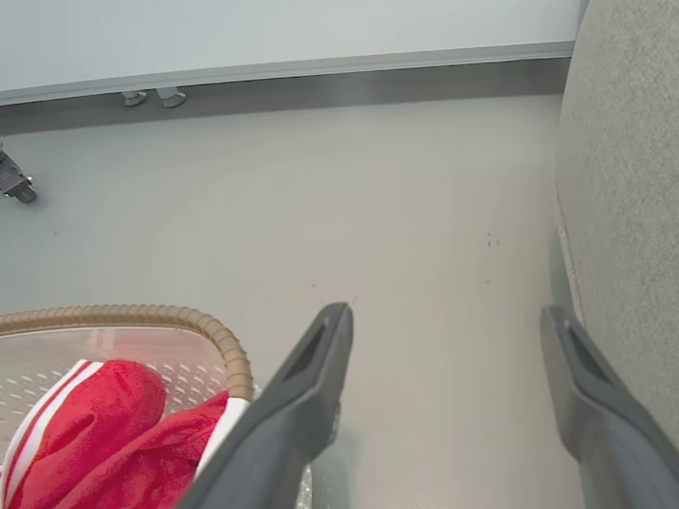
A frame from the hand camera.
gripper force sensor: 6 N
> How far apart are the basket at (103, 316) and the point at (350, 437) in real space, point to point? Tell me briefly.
roughly 198 millimeters
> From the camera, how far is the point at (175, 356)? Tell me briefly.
Maybe 313 millimeters.
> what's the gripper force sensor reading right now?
the gripper force sensor reads 6 N.
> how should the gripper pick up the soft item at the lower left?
pinch a fold gently and lift slowly
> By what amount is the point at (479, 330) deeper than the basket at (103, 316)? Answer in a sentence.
The point at (479, 330) sits 100 millimeters further back.
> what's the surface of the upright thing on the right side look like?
it has a fine, speckled grey texture, kind of like fabric.
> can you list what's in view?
a basket, red and white cloth, gripper fingers, grey floor, a white panel, a speckled grey surface
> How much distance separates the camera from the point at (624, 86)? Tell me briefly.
Maybe 197 millimeters.
